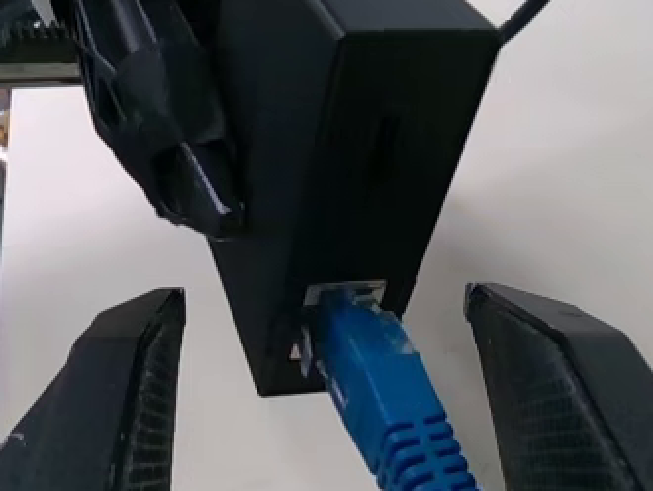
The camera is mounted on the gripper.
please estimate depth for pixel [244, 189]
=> ~0.113m
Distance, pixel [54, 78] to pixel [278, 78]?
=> ~0.104m
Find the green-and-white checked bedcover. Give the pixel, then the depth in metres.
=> no green-and-white checked bedcover in view
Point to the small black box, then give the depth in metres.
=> [347, 145], 0.092m
